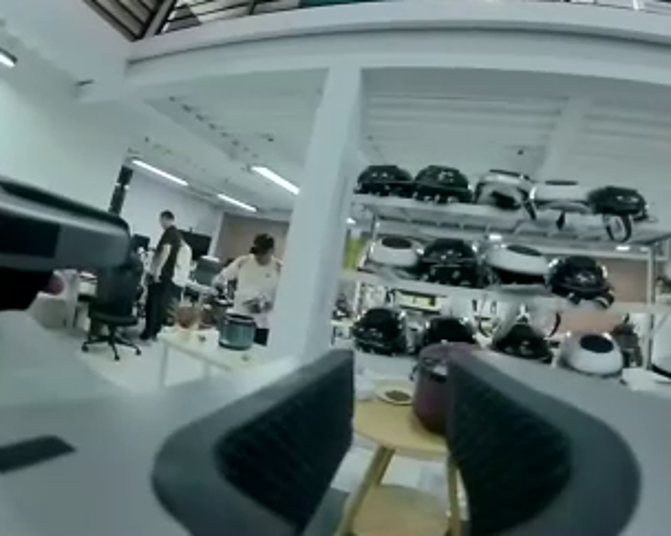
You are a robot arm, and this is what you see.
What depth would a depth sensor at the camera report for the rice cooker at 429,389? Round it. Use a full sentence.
In camera coordinates, the rice cooker at 429,389 has a depth of 3 ft.
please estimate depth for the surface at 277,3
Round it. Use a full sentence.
The distance from the camera to the surface at 277,3 is 8 ft.
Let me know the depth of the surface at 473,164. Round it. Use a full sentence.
The surface at 473,164 lies at roughly 11 ft from the camera.
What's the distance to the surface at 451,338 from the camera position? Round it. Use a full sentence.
The surface at 451,338 sits 6 ft from the camera.
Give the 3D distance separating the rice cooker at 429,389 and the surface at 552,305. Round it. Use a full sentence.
Measured in 3D, the distance from the rice cooker at 429,389 to the surface at 552,305 is 3 ft.
